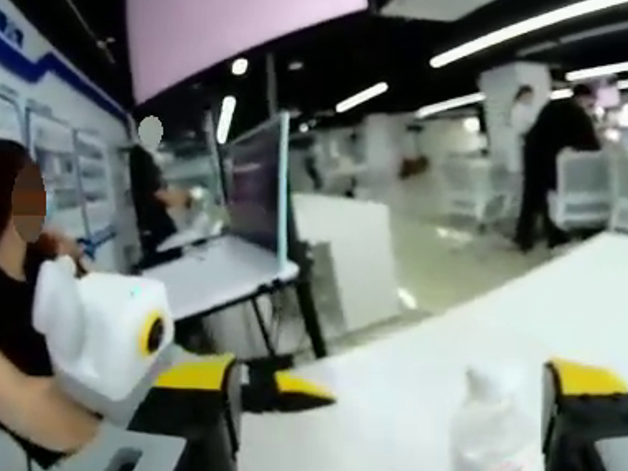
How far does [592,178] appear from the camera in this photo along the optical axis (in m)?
1.844

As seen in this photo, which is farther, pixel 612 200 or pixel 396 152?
pixel 396 152

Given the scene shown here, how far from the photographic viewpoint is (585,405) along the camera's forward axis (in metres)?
0.062

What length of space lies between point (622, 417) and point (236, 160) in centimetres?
80.9

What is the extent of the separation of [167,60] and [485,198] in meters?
3.023

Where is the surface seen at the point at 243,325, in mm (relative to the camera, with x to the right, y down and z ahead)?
(-368, 451, 1706)

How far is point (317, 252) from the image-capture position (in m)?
1.968

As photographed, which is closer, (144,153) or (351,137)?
(144,153)

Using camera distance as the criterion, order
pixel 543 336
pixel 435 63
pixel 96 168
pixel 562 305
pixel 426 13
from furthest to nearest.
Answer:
pixel 435 63 > pixel 96 168 > pixel 426 13 > pixel 562 305 > pixel 543 336

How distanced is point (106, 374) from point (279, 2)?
534 millimetres

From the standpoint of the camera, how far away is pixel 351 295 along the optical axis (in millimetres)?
1983

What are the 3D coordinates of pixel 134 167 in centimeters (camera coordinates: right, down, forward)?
(-119.0, -41.0, 203.3)

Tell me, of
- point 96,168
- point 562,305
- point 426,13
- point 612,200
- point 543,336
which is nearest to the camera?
point 543,336

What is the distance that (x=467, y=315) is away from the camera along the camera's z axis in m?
0.570

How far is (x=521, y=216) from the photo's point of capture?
2578mm

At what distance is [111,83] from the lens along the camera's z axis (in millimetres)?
3773

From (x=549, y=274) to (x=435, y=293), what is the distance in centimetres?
183.0

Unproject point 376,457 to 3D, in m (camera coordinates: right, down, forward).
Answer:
(0.054, 0.241, 0.318)

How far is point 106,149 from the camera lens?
366.3cm

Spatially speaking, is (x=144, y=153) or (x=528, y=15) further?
(x=528, y=15)

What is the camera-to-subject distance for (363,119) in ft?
16.552

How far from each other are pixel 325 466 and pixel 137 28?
0.881m

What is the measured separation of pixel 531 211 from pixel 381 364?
2.631 meters
